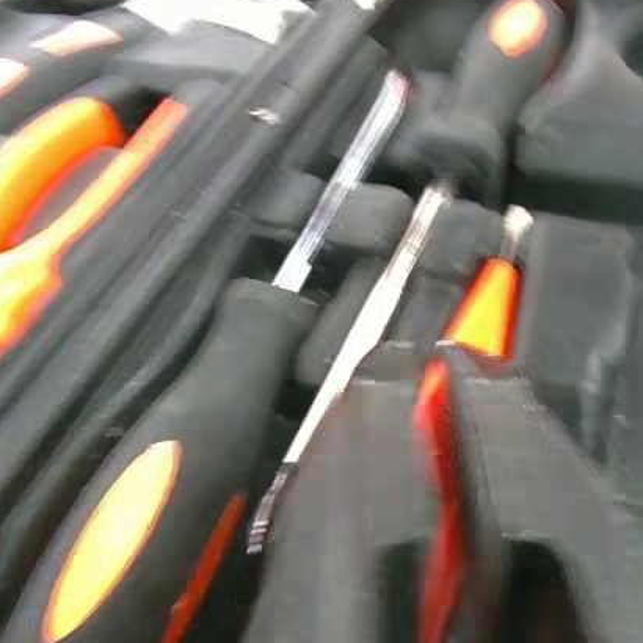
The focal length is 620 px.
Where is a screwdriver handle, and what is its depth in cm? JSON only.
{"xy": [118, 587], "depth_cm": 8.8}
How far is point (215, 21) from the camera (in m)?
0.21
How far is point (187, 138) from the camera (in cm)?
15.3
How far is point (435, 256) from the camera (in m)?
0.12
